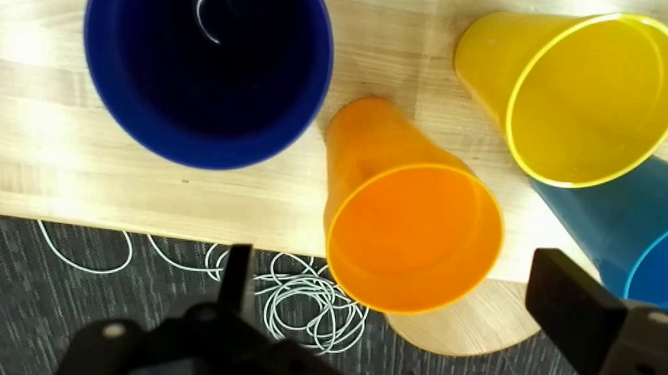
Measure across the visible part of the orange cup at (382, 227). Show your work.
True span ≈ 8.7 cm
Edges: (337, 282), (447, 152)
Span in pixels = √((447 - 337)² + (282 - 152)²) = 170 px
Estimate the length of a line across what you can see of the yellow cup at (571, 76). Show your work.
True span ≈ 8.5 cm
Edges: (570, 187), (573, 17)
Span in pixels = √((573 - 570)² + (187 - 17)²) = 170 px
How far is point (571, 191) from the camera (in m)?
0.33
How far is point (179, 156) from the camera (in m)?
0.20
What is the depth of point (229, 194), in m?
0.40
